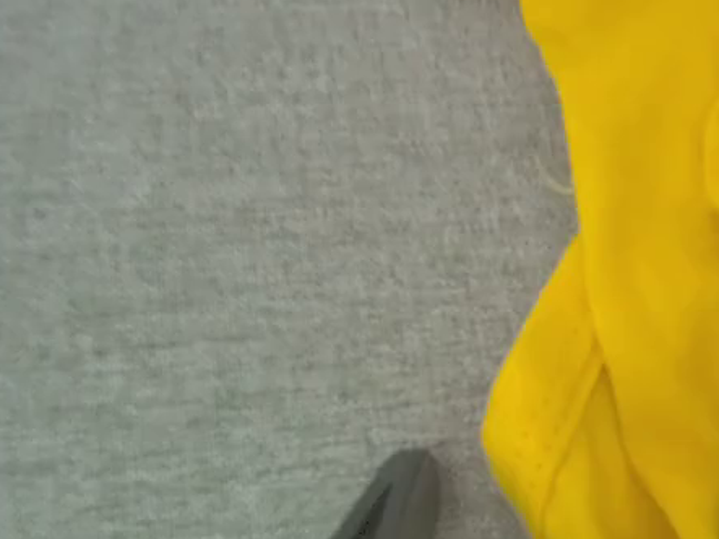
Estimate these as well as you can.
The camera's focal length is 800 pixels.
**Question:** Of the surface at <692, 349> and the surface at <453, 161>, which one is farther from the camera?
**Answer:** The surface at <453, 161>

**Question:** distance camera the surface at <591, 62>
**Answer:** Approximately 0.117 m

**Question:** Tell me how far into the scene the surface at <698, 62> sits, measured from the camera.
**Answer:** Approximately 0.114 m

**Question:** Seen from the camera, which is farther off, the surface at <331, 405> or the surface at <232, 85>?
**Answer:** The surface at <232, 85>

